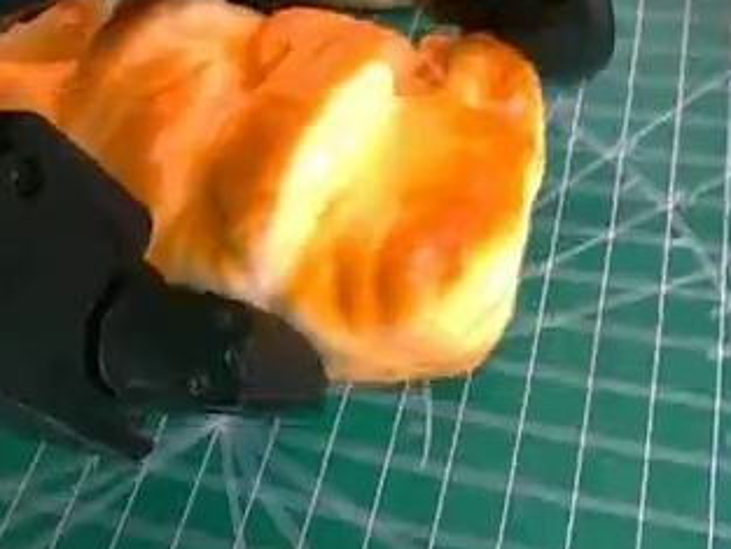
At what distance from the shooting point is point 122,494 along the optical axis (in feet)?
0.494

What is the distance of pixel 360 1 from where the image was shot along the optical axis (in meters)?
0.199

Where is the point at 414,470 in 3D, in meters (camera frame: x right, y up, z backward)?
(0.008, -0.030, -0.147)

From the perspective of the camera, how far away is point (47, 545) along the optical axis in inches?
5.82

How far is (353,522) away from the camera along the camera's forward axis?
0.144 meters

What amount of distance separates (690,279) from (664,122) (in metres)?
0.035

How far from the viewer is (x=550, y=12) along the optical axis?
0.465 ft

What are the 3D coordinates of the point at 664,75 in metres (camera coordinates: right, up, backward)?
(0.060, 0.040, -0.182)

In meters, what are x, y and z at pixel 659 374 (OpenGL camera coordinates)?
(0.047, -0.016, -0.149)

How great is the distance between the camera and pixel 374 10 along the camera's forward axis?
20.2cm

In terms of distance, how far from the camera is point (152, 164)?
12.2cm

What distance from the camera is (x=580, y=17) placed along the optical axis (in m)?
0.142

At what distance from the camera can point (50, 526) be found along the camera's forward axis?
14.9 centimetres
